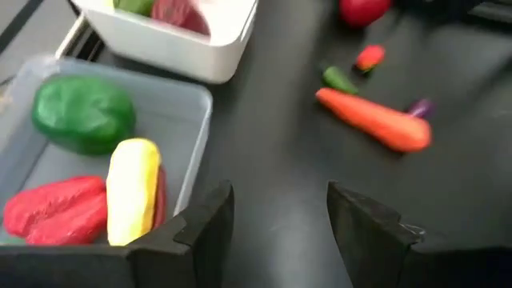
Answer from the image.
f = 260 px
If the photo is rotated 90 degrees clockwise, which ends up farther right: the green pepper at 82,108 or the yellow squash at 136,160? the green pepper
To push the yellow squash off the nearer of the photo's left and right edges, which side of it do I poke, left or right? right
